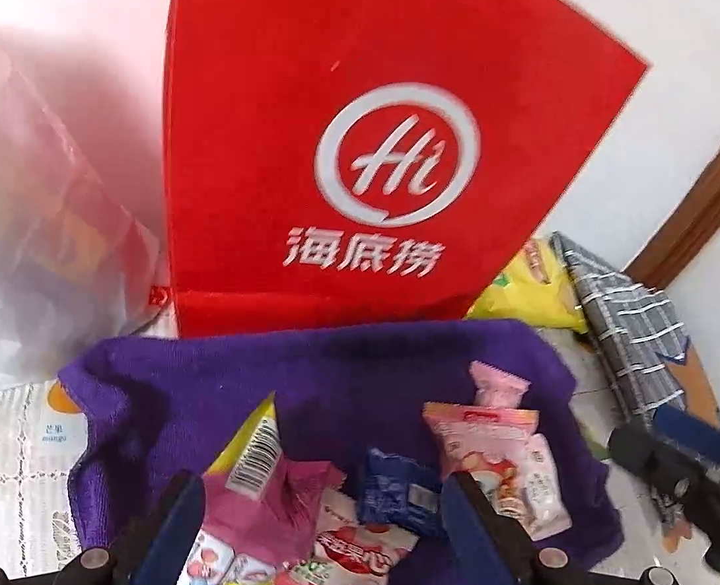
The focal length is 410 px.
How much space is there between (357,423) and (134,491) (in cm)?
14.7

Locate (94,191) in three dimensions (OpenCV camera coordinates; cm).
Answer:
(-15.0, -6.6, 19.6)

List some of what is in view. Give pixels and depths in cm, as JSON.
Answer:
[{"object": "purple cloth", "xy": [331, 369], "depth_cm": 27.3}, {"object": "blue packet", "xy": [400, 494], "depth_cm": 21.2}]

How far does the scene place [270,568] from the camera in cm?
14.0

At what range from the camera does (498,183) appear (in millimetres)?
221

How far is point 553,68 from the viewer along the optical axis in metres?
0.165

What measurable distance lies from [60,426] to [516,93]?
31.9 centimetres

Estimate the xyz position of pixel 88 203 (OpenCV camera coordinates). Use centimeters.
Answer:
(-14.9, -5.8, 18.9)

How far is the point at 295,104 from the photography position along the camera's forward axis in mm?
164

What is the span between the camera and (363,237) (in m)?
0.234

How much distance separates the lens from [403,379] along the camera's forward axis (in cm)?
29.1

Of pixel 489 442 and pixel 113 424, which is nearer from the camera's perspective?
pixel 113 424

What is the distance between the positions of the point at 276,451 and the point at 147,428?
0.090 m

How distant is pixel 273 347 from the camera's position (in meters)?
0.247

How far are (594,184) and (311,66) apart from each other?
414mm

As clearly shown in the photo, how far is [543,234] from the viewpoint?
1.560 feet

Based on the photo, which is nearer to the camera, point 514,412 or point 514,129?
point 514,129

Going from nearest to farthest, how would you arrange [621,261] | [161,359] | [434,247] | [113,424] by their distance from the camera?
[113,424], [161,359], [434,247], [621,261]
